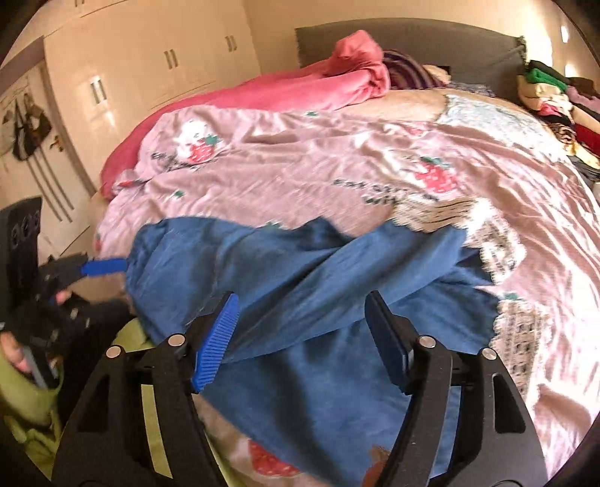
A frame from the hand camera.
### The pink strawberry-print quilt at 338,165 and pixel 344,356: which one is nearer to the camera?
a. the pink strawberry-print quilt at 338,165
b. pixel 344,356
b

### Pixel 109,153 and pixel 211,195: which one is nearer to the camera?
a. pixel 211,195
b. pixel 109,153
a

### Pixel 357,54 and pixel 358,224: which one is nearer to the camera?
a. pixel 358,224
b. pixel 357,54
a

